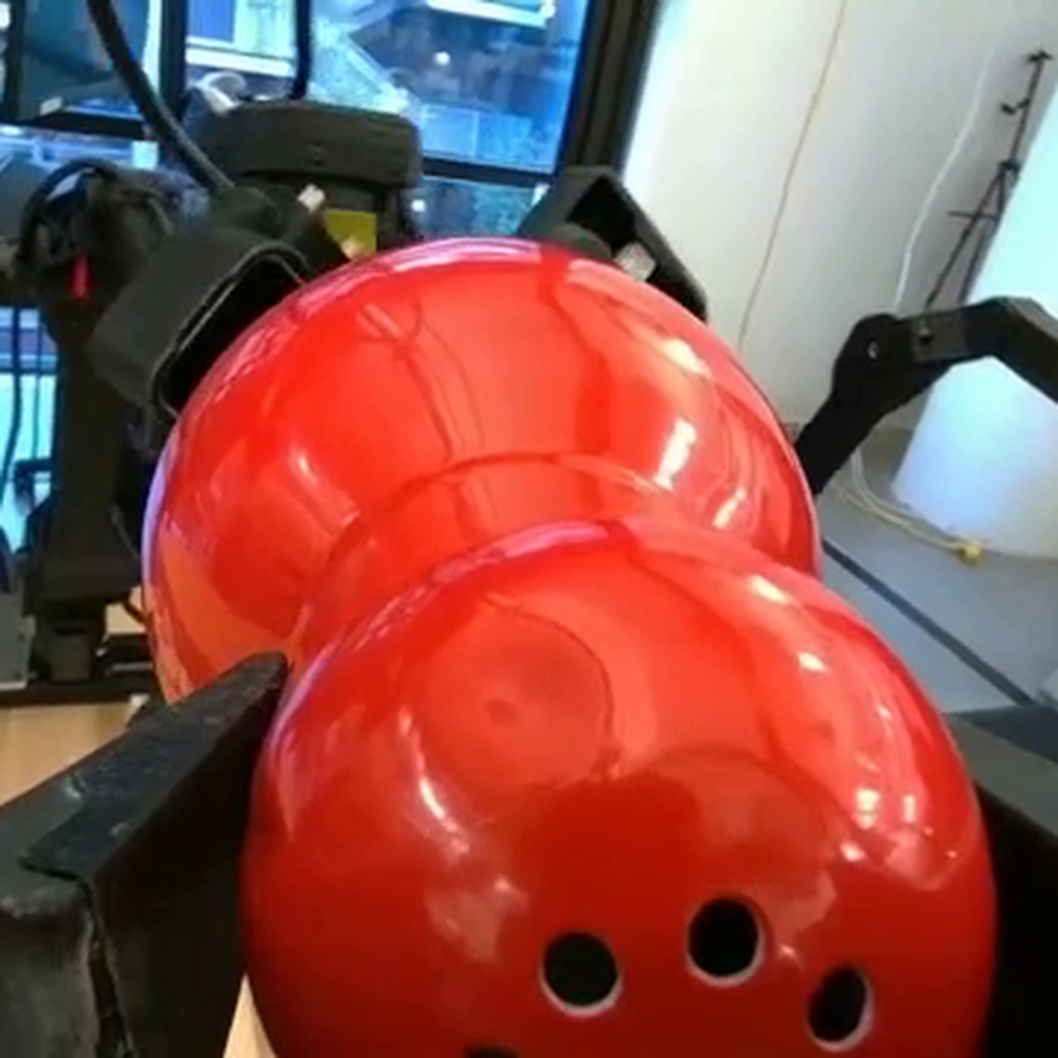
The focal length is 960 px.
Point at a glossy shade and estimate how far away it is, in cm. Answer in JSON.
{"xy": [477, 392], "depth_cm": 12.1}
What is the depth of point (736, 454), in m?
0.125
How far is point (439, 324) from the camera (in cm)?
12.6
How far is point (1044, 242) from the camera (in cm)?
286.9
